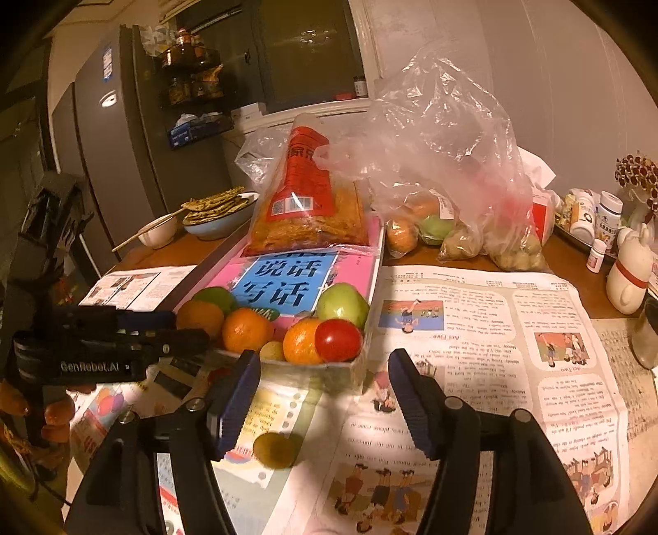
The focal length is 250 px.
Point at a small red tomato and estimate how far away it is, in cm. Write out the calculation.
Location: (338, 339)
Opposite edges: (314, 340), (362, 340)
Apparent size = 362 - 314 = 48 px
Physical size ~ 2.8 cm
Distance = focal length * physical size / apparent size = 250 * 2.8 / 48 = 14.6 cm
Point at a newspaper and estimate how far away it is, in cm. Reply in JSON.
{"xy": [493, 329], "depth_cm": 19.4}
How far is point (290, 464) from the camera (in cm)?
12.8
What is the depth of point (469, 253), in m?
0.274
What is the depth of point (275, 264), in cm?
32.6
